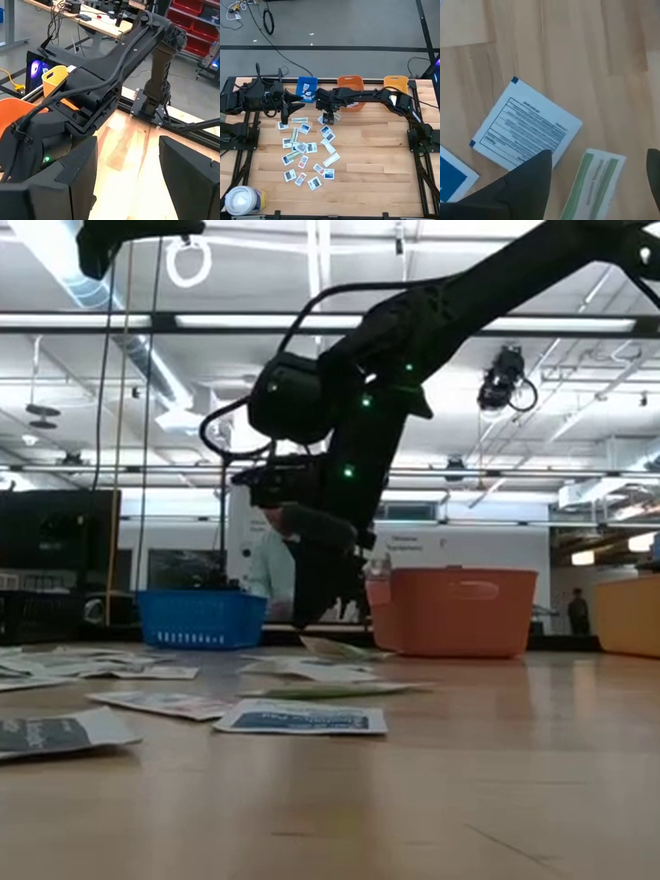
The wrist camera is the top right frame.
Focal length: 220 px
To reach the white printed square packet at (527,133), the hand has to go left.
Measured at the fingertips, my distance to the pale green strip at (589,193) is 4cm.
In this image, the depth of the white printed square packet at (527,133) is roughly 13cm.
